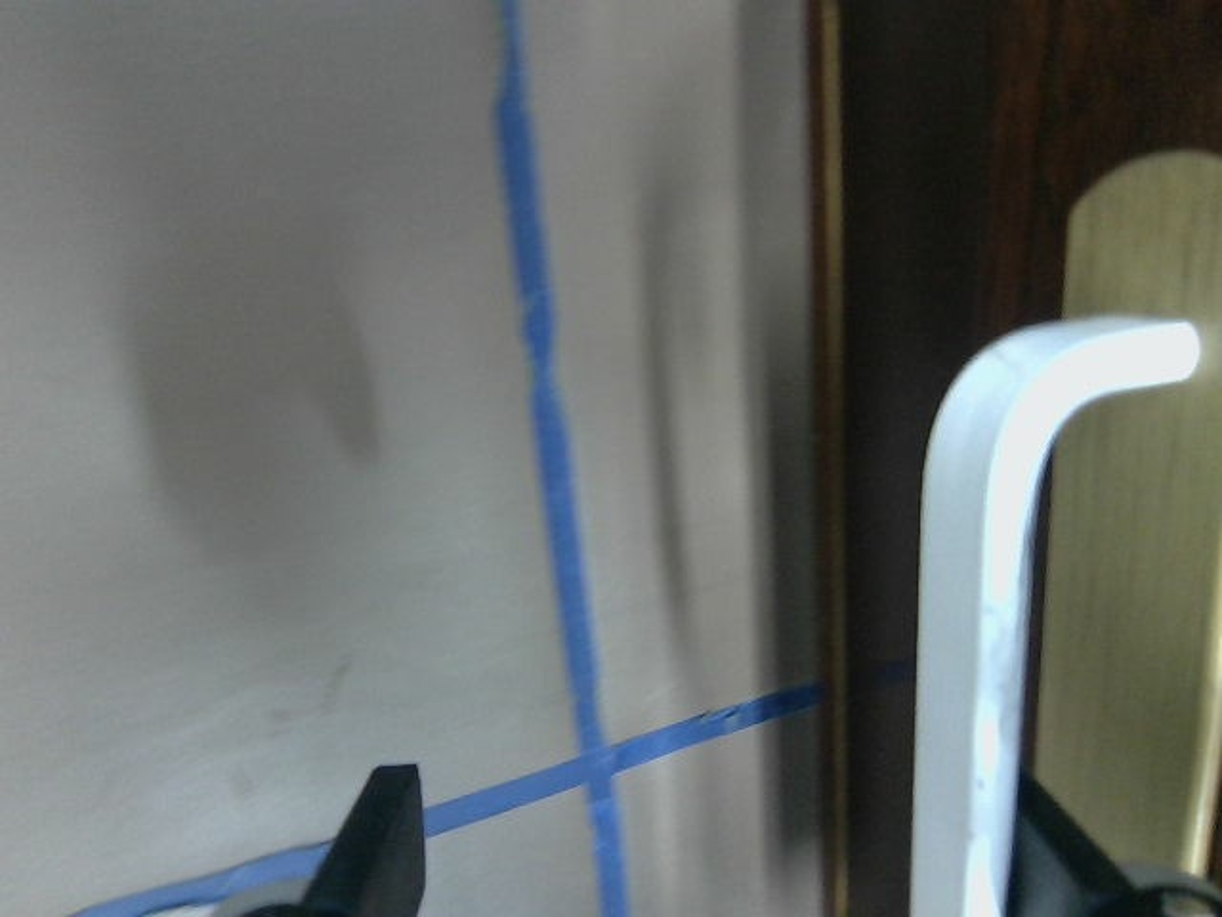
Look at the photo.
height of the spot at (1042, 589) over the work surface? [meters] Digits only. 0.116
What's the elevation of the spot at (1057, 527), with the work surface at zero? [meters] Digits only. 0.117
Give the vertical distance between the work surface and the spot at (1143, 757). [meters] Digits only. 0.139
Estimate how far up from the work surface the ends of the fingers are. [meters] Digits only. 0.108
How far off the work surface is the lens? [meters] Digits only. 0.236
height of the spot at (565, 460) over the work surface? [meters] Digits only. 0.000
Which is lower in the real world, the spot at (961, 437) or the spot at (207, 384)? spot at (207, 384)
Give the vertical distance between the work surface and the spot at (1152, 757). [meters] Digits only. 0.141
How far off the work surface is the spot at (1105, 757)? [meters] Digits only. 0.132
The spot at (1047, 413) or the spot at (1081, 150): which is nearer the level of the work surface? spot at (1081, 150)
